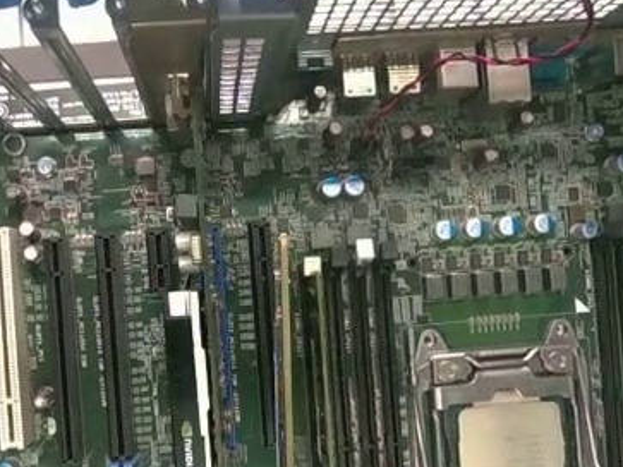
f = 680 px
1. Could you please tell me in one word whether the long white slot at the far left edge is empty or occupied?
Empty
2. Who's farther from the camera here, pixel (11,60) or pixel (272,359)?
pixel (272,359)
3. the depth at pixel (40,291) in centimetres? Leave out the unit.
26.4
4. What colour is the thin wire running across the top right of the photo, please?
Dark red
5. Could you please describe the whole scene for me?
This is a close view of the inside of a computer, showing a green circuit board crowded with small electronic parts. Long slots run down the left and middle, some with cards or modules fitted, and a processor in a metal frame sits at the lower right. Metal brackets and a perforated panel line the top edge.
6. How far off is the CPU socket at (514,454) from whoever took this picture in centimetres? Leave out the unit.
28.1
